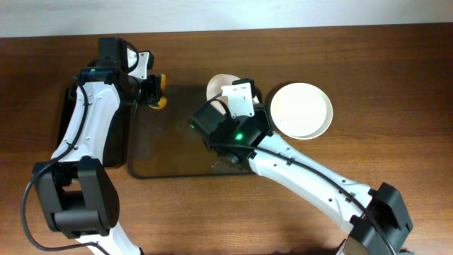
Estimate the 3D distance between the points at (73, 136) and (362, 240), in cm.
43.5
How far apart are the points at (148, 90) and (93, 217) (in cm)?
36.6
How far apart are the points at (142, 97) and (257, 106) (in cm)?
27.6
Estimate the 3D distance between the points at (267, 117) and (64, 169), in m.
0.382
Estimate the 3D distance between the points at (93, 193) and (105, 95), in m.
0.183
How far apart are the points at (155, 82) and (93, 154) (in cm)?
32.3
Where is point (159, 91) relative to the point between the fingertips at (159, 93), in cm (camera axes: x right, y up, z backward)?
0.3, 0.2, 1.3
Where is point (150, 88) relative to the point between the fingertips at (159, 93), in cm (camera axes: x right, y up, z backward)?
-0.1, -0.1, 10.4
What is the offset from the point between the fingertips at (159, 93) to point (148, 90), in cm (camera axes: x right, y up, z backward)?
-0.6, -0.4, 10.4
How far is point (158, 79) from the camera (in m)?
0.773
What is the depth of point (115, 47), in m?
0.663
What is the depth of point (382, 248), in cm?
42.9
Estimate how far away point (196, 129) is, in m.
0.612
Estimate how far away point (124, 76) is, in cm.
63.5
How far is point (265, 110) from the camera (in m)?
0.659
